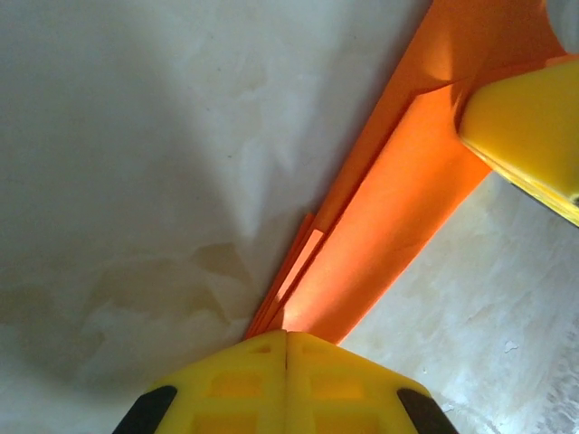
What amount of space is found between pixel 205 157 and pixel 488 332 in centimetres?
15.9

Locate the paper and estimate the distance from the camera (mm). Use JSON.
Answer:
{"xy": [389, 207], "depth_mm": 101}

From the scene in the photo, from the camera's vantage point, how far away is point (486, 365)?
6.81 inches

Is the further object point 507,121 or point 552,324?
point 552,324

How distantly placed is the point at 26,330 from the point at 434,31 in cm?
11.3

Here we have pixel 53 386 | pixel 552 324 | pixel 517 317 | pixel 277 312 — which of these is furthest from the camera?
pixel 552 324

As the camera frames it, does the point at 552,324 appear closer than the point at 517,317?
No

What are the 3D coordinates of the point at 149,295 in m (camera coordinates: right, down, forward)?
(-0.027, 0.015, 0.072)

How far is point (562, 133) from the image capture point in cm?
8.0

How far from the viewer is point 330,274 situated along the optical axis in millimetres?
96

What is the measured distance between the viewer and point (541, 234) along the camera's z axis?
16.7 cm

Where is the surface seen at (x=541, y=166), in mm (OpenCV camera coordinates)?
(61, -13, 83)

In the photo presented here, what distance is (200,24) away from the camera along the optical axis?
0.208 ft

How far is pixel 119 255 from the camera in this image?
2.62 inches

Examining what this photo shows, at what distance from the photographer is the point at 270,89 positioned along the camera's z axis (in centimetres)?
7.4

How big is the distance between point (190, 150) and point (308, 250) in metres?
0.038

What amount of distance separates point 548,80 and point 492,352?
0.139 meters

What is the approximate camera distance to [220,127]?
7.1 cm
